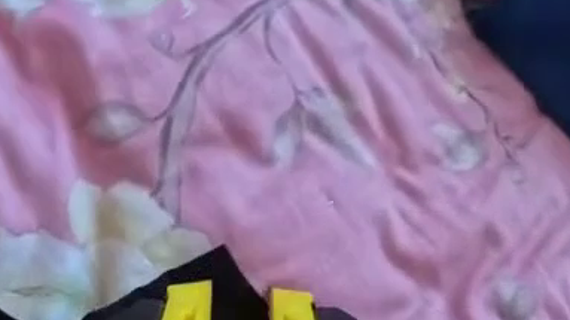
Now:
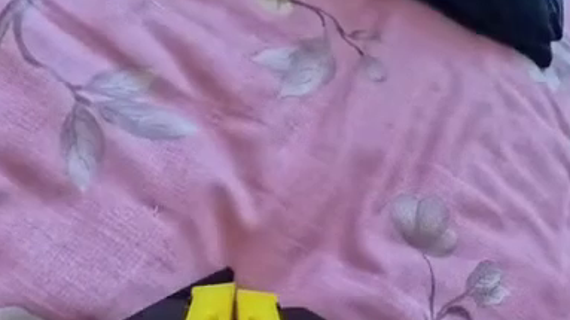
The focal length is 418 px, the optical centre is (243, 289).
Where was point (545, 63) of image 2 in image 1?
out of view
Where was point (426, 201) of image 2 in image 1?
[523, 289]
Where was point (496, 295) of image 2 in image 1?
out of view
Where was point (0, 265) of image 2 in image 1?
[199, 195]
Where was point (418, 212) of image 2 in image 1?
[515, 294]
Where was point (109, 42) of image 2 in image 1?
[330, 66]
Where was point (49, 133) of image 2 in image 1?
[269, 115]
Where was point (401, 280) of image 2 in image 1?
out of view
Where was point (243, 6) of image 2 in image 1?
[431, 82]
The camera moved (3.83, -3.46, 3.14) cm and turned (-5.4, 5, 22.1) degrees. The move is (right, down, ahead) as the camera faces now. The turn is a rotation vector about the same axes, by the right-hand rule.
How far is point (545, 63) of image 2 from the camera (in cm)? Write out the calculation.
Same point in image 1: out of view, so can't triangulate
Depth ≈ 25.5 cm
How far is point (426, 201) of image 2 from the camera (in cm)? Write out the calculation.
Same point in image 1: (523, 289)
Lens distortion: too large to triangulate
Depth ≈ 18.6 cm
